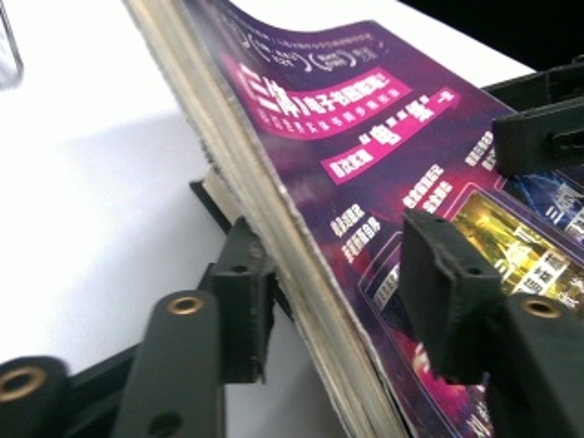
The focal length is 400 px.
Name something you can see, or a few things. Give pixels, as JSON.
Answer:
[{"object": "book", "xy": [424, 137]}]

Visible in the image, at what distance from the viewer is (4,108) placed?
0.644 ft

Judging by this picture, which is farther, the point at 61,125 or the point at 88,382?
the point at 61,125

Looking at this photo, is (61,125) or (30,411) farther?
(61,125)

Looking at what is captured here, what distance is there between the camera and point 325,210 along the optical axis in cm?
13.5

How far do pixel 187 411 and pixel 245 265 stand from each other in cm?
3.3

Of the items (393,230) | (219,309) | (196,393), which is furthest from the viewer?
(393,230)

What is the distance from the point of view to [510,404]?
67mm

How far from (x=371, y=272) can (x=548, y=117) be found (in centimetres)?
11.7

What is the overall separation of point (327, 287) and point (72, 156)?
0.164m

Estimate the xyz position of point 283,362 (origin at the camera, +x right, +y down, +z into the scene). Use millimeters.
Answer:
(-4, 62, 170)

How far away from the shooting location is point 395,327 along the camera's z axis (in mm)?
116

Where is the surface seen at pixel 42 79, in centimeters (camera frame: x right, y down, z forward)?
(-13.8, -7.8, 22.1)

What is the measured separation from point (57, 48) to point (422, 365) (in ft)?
0.882

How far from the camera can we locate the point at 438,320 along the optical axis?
0.264 ft

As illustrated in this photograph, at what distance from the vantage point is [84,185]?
188 millimetres

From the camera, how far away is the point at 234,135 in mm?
87

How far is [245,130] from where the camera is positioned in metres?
0.087
